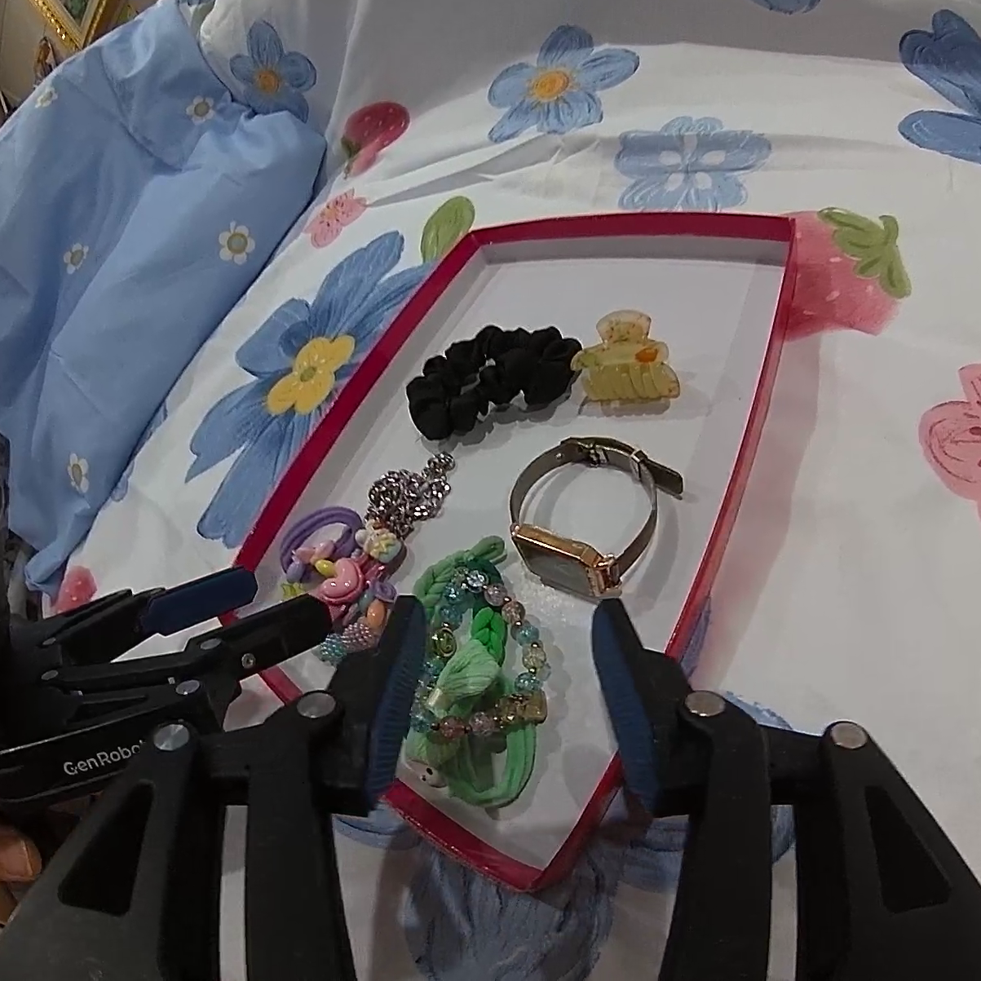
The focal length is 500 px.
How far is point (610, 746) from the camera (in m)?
0.136
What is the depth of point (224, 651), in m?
0.128
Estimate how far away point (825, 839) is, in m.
0.049
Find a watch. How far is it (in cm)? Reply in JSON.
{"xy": [562, 563], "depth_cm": 16.0}
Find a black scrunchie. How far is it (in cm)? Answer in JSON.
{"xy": [480, 375], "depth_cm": 23.0}
